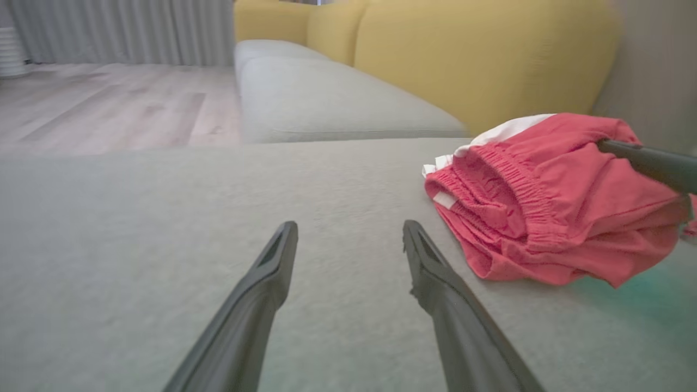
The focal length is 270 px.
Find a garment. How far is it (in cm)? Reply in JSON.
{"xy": [545, 201], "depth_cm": 18.7}
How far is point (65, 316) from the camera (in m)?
0.135
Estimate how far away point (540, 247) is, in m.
0.176
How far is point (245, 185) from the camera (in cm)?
25.4
